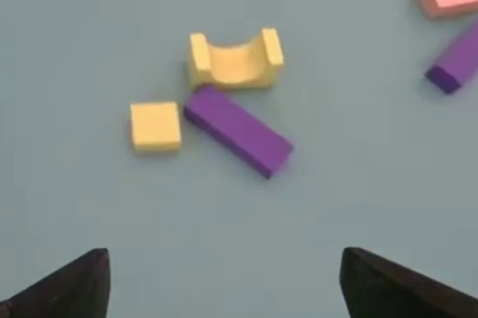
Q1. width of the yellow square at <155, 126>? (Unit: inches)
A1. 1.3 inches

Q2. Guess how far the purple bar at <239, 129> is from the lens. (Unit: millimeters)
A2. 276 millimeters

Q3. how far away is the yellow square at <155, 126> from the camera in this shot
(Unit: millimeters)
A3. 273 millimeters

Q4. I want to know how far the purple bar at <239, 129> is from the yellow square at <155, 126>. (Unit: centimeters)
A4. 5.5 centimeters

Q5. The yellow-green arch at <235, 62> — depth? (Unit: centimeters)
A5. 29.3 centimeters

